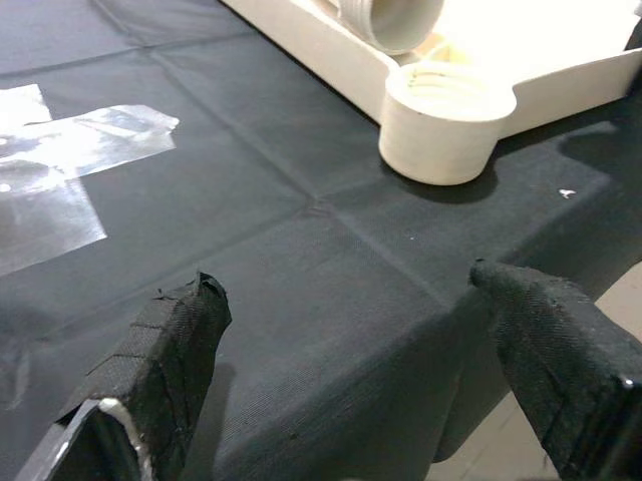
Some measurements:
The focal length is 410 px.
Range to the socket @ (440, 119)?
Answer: I'd estimate 17.9 cm.
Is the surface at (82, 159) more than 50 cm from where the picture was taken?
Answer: no
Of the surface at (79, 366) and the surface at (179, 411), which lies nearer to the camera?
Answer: The surface at (179, 411) is nearer the lens.
